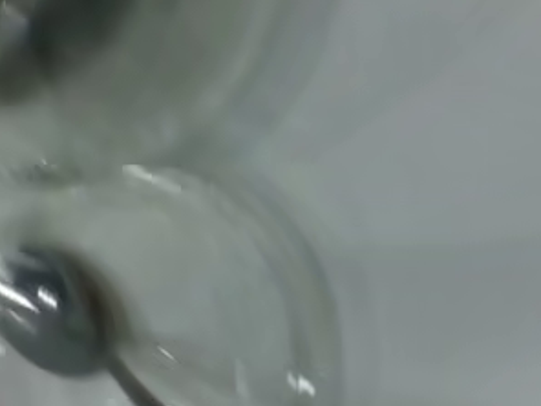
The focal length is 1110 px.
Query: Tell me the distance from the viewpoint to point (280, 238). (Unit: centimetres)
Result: About 23.7 centimetres
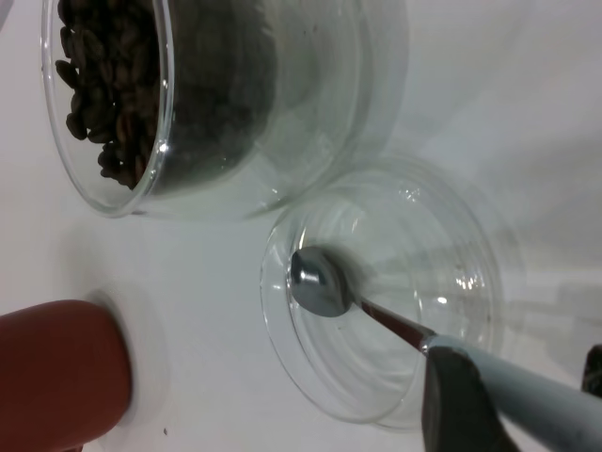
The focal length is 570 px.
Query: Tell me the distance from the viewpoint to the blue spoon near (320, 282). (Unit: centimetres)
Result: About 21.2 centimetres
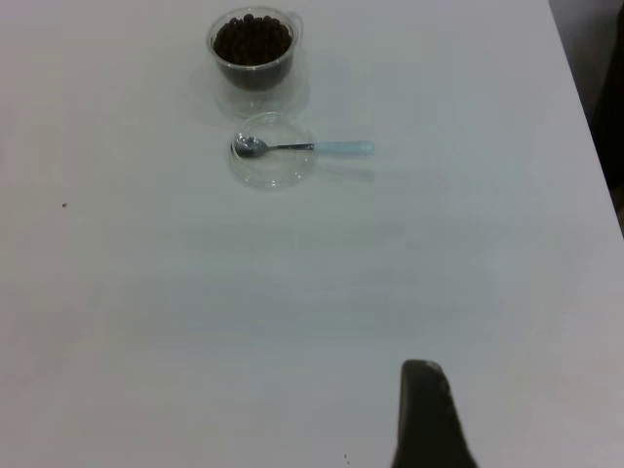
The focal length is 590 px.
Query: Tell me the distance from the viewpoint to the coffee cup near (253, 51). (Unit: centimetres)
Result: About 57.4 centimetres
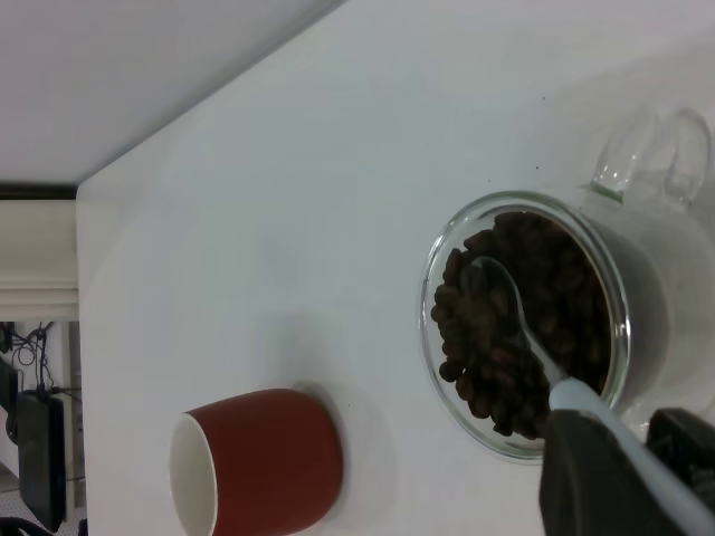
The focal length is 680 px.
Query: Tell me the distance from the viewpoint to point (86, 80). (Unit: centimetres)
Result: About 57.6 centimetres
